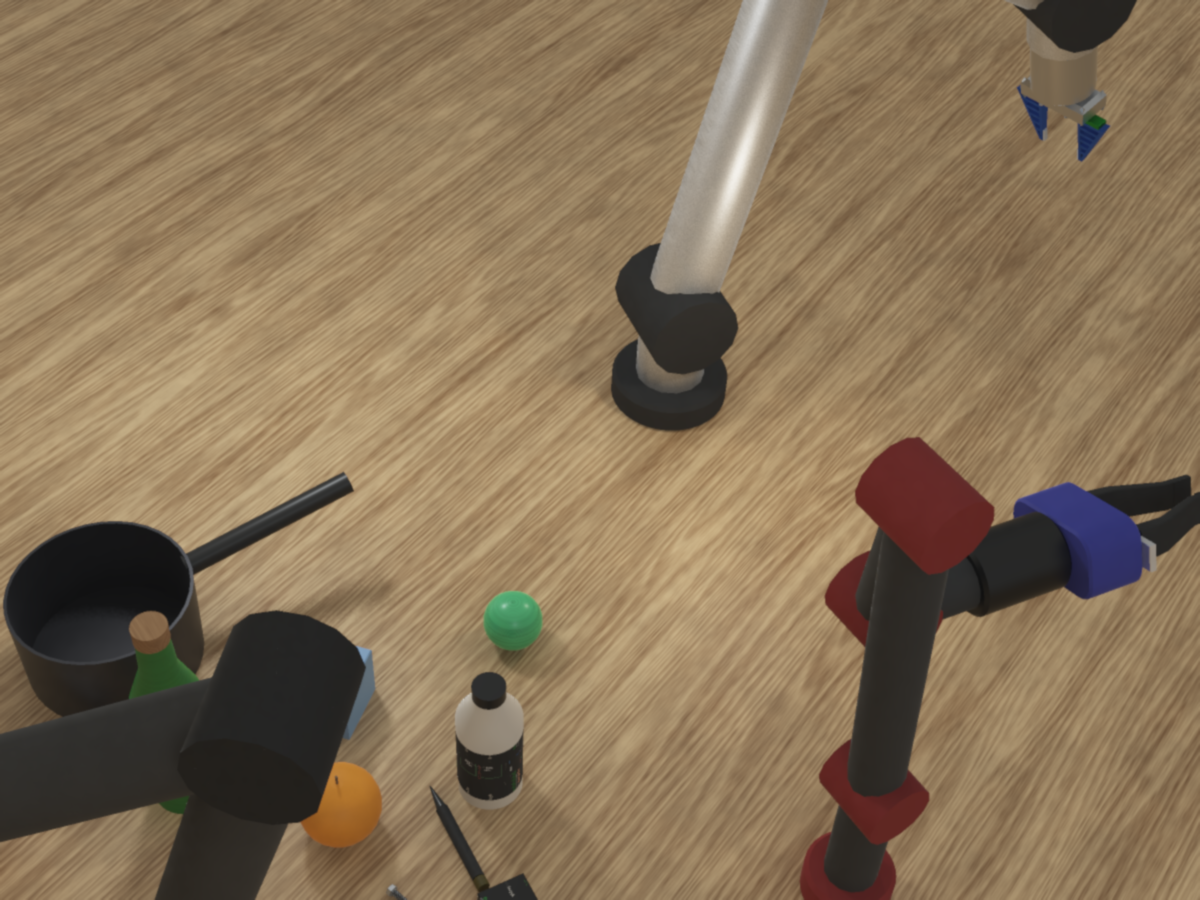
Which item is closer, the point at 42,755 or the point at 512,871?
the point at 42,755

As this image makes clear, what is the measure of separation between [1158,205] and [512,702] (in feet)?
3.954

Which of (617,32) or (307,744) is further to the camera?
(617,32)

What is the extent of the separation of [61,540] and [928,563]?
88.8 centimetres

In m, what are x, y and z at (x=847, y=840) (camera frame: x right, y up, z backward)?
(0.202, -0.319, -1.356)

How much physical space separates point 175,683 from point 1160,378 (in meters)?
1.176

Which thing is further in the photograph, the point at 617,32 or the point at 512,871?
the point at 617,32

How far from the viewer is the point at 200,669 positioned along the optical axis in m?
1.580

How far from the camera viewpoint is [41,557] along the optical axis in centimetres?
156.2

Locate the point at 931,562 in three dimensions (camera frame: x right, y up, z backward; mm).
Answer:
(209, -71, -1046)

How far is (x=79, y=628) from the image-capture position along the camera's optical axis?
1.603 m

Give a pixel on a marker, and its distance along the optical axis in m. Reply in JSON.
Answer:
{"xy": [460, 843], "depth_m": 1.448}

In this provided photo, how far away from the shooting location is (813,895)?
4.624 ft

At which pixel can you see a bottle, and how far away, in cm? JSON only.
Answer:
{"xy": [489, 744], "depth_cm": 141.4}

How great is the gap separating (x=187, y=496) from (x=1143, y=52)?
152.8 cm

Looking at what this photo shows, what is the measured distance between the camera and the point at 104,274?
77.72 inches

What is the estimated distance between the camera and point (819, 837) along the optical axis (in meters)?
1.444

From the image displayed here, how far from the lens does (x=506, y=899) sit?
4.536ft

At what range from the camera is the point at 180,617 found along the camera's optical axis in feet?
4.932
